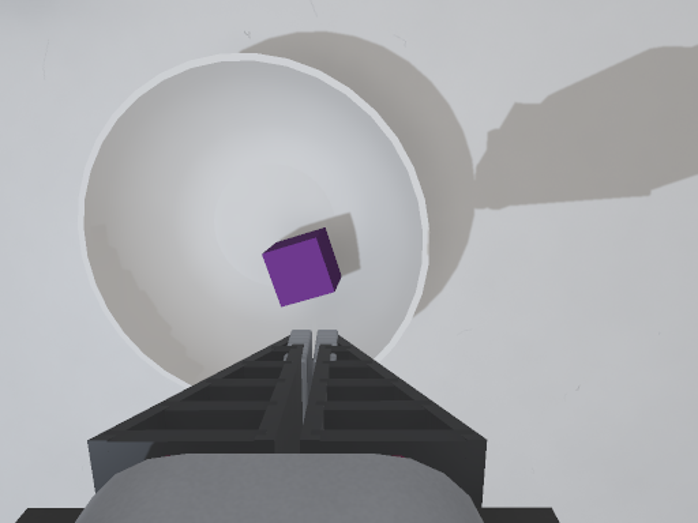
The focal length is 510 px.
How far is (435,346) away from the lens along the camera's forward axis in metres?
0.29

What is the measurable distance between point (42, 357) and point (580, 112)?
0.34 meters

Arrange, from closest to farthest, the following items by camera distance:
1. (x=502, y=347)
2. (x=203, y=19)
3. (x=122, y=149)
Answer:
(x=122, y=149)
(x=203, y=19)
(x=502, y=347)

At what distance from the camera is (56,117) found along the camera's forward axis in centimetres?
28.0

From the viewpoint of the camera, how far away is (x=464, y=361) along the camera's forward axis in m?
0.29

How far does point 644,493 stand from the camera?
29.5 cm

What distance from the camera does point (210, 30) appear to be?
0.852 feet

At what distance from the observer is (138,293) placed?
261 mm

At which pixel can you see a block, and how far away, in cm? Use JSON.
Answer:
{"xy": [303, 267], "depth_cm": 24.8}

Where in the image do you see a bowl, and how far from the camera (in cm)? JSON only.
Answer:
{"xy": [237, 195], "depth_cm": 27.5}

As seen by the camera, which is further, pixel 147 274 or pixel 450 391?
pixel 450 391

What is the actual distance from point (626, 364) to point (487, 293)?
8.5 cm

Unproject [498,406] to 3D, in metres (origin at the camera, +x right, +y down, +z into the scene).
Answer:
(0.085, 0.083, 0.292)

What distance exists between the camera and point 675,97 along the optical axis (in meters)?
0.24

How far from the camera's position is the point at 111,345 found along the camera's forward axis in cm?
31.0

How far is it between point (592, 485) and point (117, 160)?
1.023ft

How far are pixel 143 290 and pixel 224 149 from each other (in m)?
0.08

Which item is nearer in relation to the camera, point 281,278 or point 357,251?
point 281,278

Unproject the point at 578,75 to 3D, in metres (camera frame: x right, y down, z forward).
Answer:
(0.111, -0.090, 0.246)
